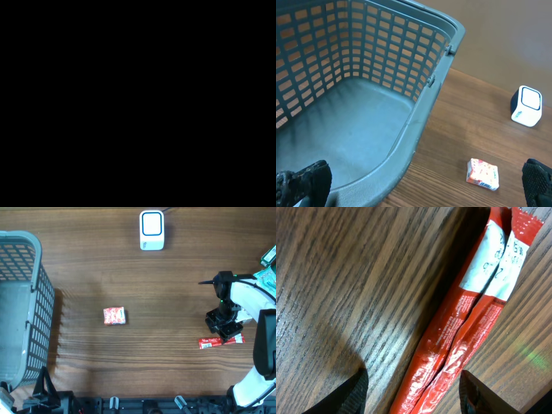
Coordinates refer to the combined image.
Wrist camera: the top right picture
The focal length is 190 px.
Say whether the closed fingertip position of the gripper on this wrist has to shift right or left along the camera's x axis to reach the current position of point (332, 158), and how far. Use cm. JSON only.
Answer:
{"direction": "left", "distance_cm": 17.2}

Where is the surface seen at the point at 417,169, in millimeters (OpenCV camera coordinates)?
(8, 152, 428)

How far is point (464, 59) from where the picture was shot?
763mm

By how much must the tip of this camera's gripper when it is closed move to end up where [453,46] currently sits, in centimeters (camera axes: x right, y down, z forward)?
(5.5, -12.1, 18.8)

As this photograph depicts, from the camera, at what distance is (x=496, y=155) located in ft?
1.661

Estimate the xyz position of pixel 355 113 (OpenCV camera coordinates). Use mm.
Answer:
(-147, 26, 487)

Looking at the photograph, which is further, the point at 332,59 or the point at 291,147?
the point at 332,59

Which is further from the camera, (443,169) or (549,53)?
(549,53)

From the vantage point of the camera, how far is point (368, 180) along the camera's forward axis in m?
0.121

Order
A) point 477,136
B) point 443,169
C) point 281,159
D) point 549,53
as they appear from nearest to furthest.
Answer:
point 281,159
point 443,169
point 477,136
point 549,53

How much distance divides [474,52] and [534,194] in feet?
2.364

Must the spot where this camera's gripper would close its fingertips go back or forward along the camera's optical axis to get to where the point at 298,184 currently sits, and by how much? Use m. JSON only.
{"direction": "back", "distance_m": 0.020}

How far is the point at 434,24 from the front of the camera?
0.407 metres

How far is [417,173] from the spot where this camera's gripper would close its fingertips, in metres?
0.350

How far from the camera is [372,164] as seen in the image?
0.404 meters

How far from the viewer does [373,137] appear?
45.2 centimetres

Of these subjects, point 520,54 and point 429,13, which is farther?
point 520,54

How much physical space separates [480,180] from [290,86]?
450 mm

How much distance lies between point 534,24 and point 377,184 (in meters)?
0.724

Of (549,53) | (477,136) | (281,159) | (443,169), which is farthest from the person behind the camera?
(549,53)

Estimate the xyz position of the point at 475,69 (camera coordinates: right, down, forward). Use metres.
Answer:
(0.260, -0.142, 0.772)

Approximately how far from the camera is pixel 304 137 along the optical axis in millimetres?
412

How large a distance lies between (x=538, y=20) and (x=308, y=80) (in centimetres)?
70.8

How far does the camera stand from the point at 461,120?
0.580 metres

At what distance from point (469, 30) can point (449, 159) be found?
48.6cm

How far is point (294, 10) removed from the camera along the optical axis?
337 mm
